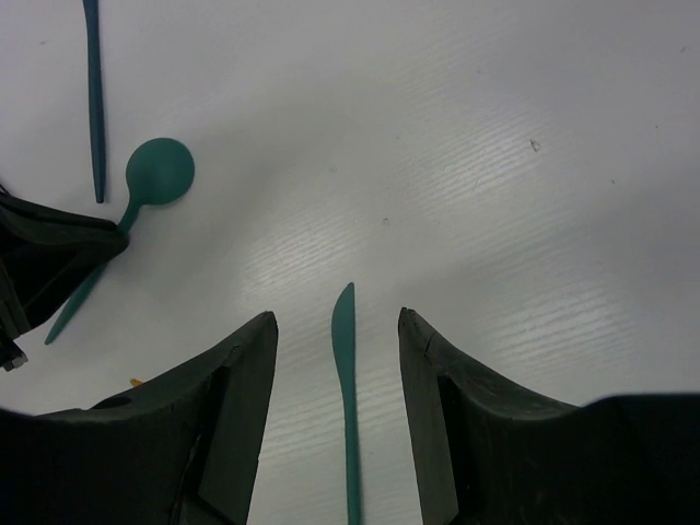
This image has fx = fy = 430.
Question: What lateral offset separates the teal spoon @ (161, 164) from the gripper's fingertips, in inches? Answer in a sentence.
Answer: To be in line with the teal spoon @ (161, 164), the fingertips should slide 4.7 inches to the left.

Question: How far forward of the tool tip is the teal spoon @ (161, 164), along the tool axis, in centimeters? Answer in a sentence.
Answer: The remaining forward travel before the fingers are even with the teal spoon @ (161, 164) is 15.1 centimeters.

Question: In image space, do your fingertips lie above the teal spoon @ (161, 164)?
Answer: No.

